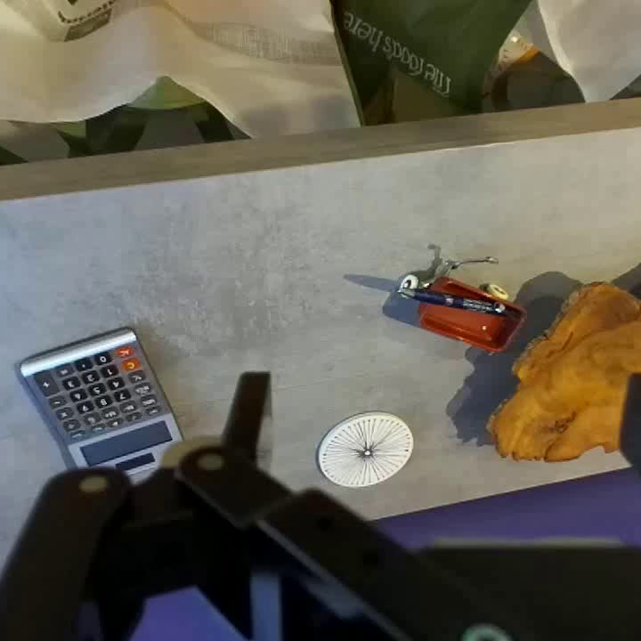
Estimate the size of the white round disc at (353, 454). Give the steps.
Physical size ≈ 10.4 cm
Edges: (321, 471), (408, 428)
Apparent size = √((408 − 321)² + (471 − 428)²) = 97 px
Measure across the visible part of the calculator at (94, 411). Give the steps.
Physical size ≈ 10.5 cm
Edges: (52, 432), (157, 382)
Apparent size = √((157 − 52)² + (432 − 382)²) = 116 px
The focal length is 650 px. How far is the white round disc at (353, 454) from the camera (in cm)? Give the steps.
Distance = focal length × physical size ÷ apparent size = 650 × 10.4 ÷ 97 = 69.7 cm
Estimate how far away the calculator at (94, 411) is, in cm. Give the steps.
Distance = focal length × physical size ÷ apparent size = 650 × 10.5 ÷ 116 = 58.8 cm
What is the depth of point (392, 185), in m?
0.540
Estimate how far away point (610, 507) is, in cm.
79.3
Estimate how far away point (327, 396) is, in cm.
65.2
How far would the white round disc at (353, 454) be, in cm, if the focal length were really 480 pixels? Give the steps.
Distance = focal length × physical size ÷ apparent size = 480 × 10.4 ÷ 97 = 51.5 cm
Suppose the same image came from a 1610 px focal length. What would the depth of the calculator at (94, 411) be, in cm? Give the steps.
Distance = focal length × physical size ÷ apparent size = 1610 × 10.5 ÷ 116 = 145.7 cm
